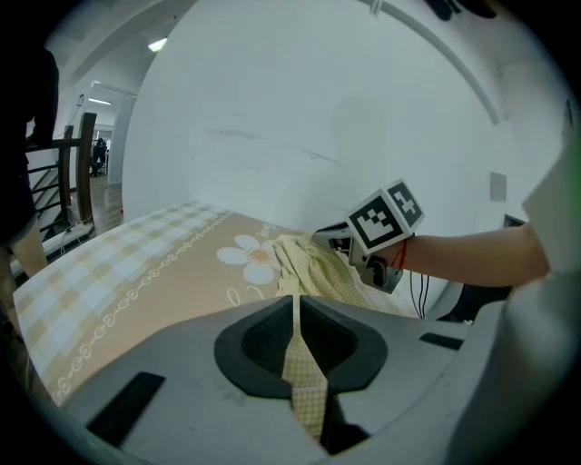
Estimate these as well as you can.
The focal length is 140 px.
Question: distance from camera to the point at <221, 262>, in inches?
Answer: 9.6 inches

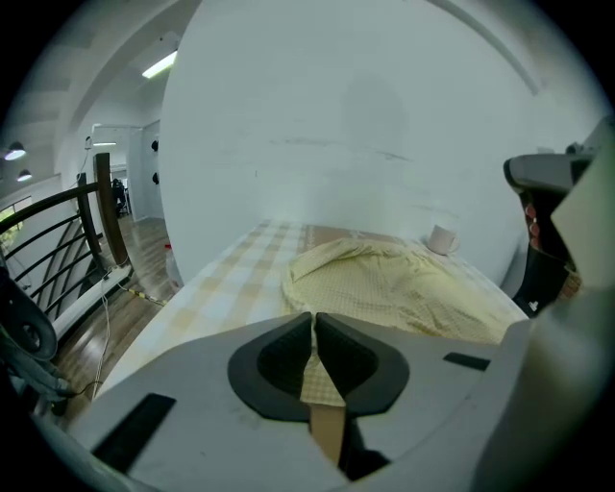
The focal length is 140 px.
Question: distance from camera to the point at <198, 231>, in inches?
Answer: 22.3 inches

